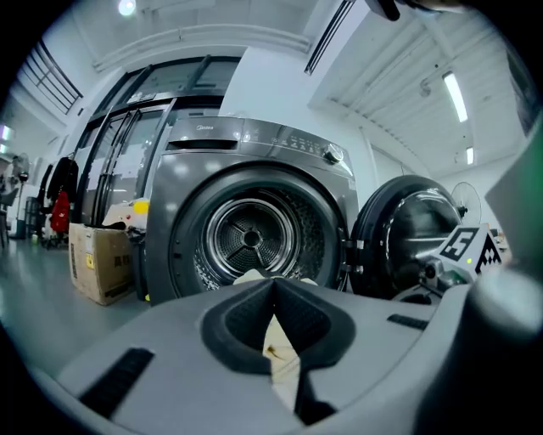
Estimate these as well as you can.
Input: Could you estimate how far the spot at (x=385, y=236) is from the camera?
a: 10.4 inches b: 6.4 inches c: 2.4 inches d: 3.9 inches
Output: a
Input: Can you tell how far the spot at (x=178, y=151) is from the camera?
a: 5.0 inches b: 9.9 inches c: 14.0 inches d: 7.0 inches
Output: b
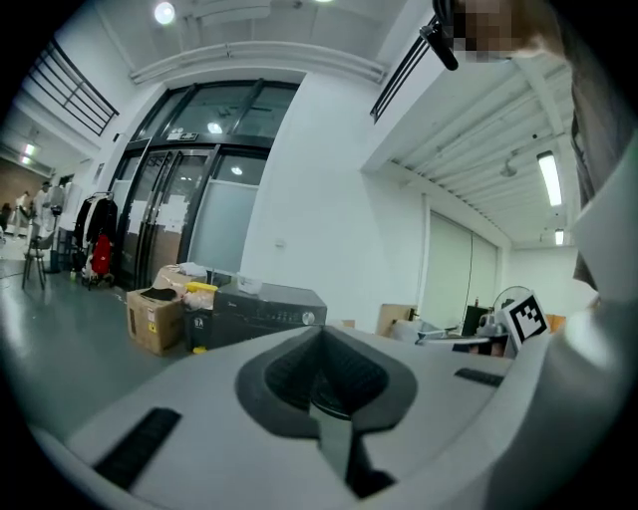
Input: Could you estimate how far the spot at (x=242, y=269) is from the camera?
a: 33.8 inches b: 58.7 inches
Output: b
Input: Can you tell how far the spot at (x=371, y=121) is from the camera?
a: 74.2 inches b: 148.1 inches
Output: a
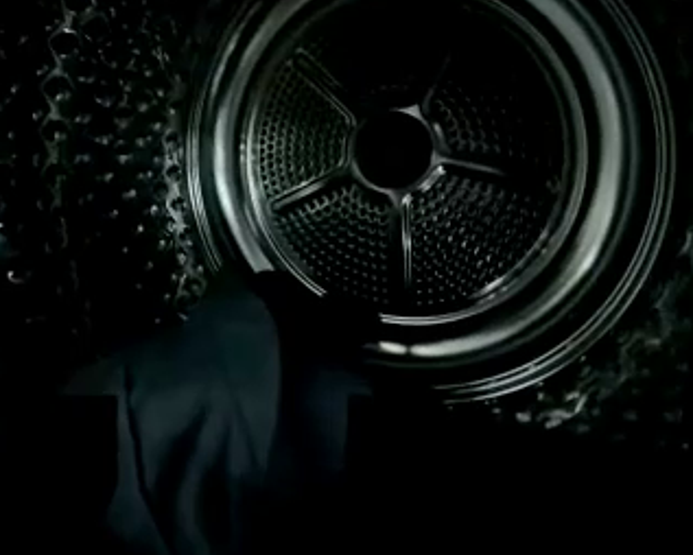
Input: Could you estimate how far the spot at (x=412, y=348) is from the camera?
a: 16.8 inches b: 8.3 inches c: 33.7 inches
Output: a
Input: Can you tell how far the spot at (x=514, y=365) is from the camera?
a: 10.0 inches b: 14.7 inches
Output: b
